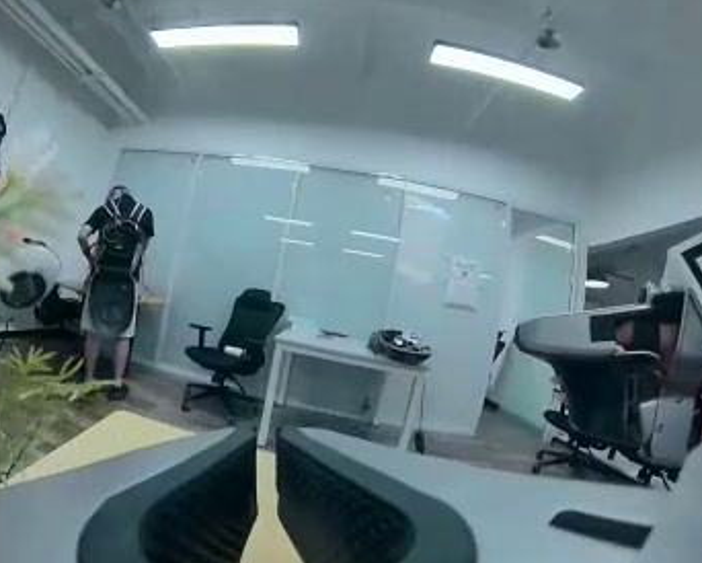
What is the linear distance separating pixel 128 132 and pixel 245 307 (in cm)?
283.1

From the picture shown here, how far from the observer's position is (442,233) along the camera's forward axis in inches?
129.37

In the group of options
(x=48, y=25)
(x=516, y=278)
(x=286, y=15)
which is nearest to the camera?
(x=48, y=25)

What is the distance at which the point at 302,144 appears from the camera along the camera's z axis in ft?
10.661

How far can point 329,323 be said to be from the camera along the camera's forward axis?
3066 millimetres

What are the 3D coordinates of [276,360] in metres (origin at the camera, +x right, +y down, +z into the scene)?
(-0.478, 0.525, 1.960)

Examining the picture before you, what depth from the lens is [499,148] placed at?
3500 mm

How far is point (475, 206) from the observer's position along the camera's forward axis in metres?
3.366

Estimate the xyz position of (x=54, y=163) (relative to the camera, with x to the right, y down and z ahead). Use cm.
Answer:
(-306.0, -131.0, 221.1)

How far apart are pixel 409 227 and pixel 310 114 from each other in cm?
169.5

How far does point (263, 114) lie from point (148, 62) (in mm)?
1646

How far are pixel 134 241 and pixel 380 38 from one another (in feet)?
10.271

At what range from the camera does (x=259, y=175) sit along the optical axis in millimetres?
3156

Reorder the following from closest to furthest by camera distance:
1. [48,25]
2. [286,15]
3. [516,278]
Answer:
[48,25]
[286,15]
[516,278]

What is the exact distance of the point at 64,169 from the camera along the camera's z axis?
2365 millimetres

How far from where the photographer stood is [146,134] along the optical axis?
308.5 cm

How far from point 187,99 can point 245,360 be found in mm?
3263

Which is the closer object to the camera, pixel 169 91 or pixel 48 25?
pixel 48 25

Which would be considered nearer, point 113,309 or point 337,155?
point 113,309

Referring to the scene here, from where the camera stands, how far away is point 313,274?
3.093 metres

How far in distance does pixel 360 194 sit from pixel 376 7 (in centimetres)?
183.5

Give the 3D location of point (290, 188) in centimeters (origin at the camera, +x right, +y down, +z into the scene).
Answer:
(-61.6, -100.0, 317.3)

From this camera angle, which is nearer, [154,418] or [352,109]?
[154,418]
